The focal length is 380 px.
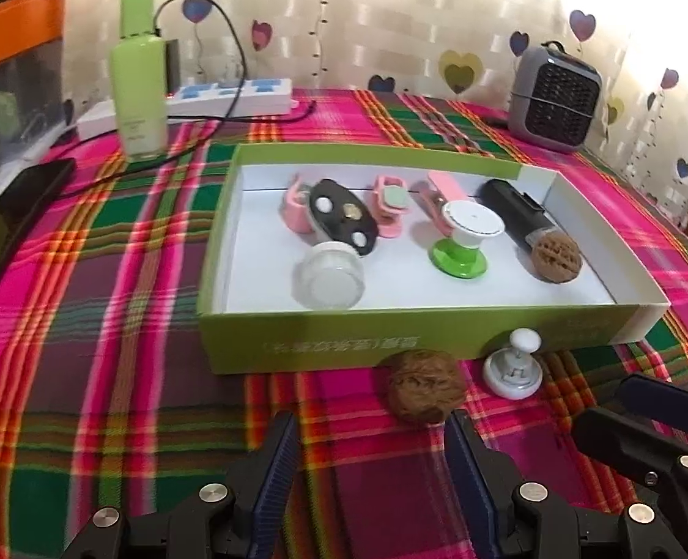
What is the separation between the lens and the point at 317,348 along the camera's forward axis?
137 millimetres

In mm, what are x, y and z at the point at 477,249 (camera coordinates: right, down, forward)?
(74, -18, 200)

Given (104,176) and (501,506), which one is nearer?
(501,506)

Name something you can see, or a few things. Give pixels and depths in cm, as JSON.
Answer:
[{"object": "shallow green box", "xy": [348, 345], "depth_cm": 13.8}, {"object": "green bottle", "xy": [140, 85], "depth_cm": 24.5}, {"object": "black cylinder", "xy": [519, 211], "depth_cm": 22.7}, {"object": "green-and-white knob", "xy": [464, 241], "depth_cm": 19.0}, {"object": "walnut", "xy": [556, 257], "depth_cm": 19.2}, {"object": "power strip", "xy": [238, 95], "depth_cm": 34.2}]

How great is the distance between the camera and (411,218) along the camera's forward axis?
0.237 meters

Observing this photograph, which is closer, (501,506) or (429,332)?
(501,506)

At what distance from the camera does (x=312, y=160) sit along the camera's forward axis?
236 mm

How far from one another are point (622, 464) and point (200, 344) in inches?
6.70

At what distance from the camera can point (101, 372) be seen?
0.454 ft

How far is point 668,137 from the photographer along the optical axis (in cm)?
60.5

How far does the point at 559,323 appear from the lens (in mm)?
147

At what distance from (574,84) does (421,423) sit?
442 millimetres

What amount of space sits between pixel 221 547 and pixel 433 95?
62.2 cm

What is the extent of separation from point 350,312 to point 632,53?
0.717m

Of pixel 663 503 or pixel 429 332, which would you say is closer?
pixel 663 503

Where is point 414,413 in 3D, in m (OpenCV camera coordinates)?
(0.024, 0.047, 0.125)

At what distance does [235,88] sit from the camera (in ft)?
1.214

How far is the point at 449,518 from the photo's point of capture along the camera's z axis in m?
0.108
